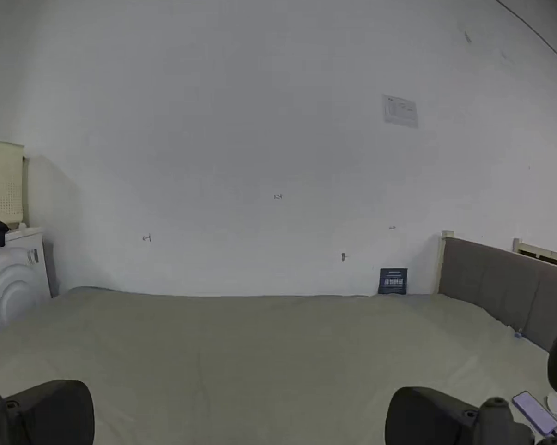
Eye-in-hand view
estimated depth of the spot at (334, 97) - 124 cm
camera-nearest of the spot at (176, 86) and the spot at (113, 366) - The spot at (113, 366)
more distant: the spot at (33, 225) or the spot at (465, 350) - The spot at (33, 225)
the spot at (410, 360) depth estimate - 64 cm
